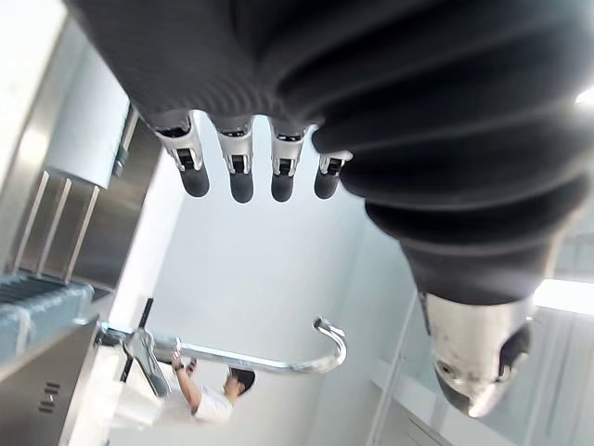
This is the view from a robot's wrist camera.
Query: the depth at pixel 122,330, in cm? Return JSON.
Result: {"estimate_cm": 39.9}
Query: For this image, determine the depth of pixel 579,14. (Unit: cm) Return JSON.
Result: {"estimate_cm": 4.5}
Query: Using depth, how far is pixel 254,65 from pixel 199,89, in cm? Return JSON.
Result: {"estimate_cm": 2.3}
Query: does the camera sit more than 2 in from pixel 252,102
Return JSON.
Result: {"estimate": true}
